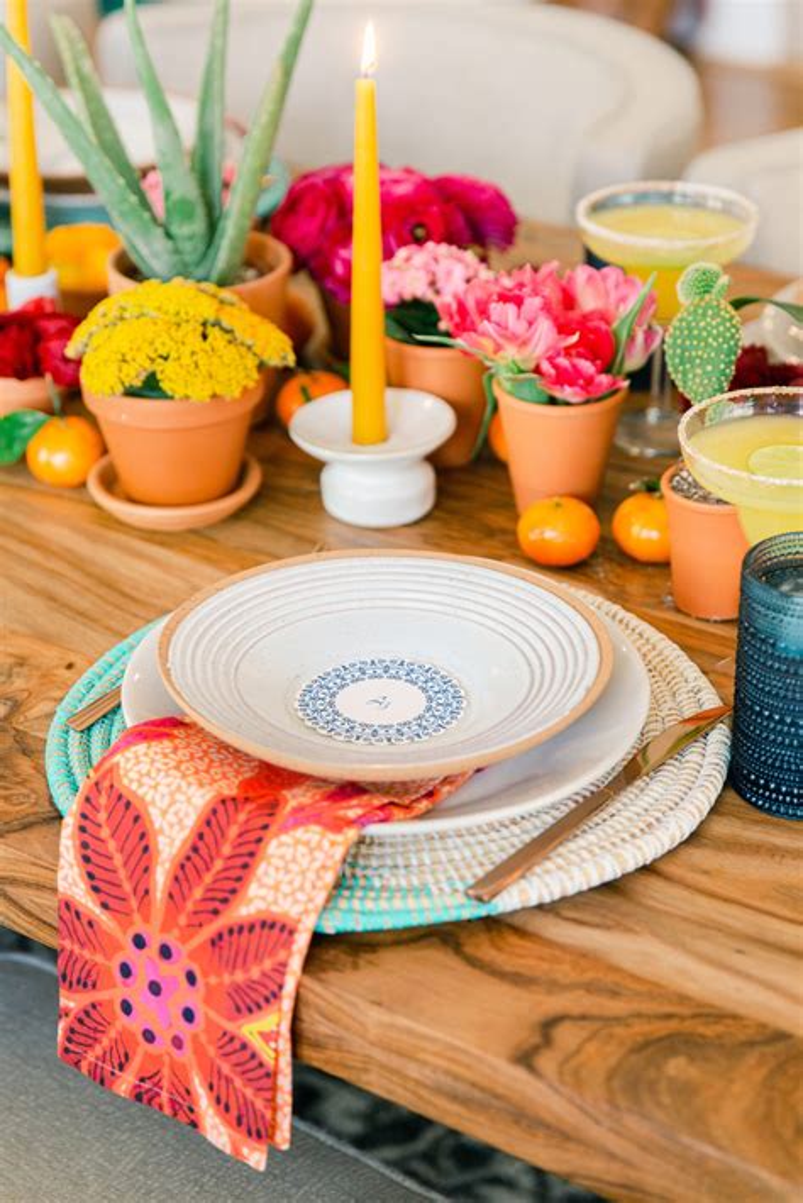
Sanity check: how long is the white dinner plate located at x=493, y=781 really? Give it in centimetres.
About 26 cm.

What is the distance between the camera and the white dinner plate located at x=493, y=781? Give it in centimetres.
About 123 cm.

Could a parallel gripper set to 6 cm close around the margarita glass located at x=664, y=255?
Nope.

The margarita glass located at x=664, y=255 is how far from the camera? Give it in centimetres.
About 164 cm.

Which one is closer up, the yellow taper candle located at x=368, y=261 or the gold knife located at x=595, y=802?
The gold knife.

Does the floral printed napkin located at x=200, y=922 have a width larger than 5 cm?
Yep.

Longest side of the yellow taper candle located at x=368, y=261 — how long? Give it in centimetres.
About 27 cm.

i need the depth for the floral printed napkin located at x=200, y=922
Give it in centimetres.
About 115 cm.

